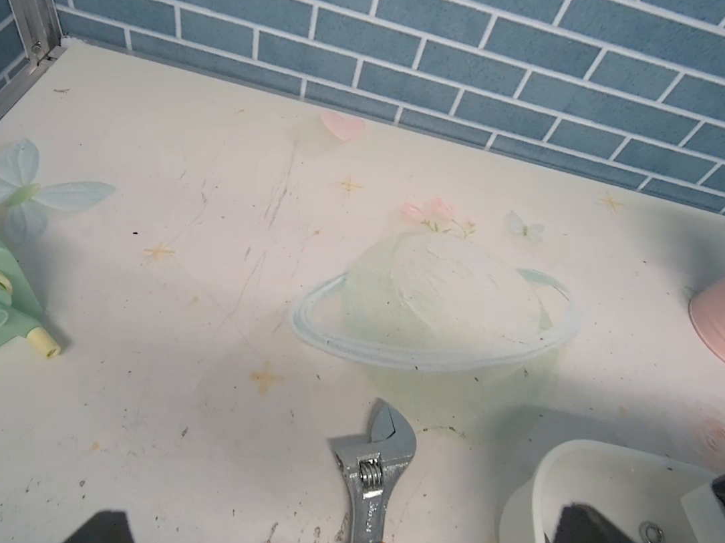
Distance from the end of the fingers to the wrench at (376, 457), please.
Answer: Close to 8.5 in.
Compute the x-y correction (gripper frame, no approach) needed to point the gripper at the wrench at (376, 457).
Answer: Move the gripper 0.9 in to the right and 6.2 in down.
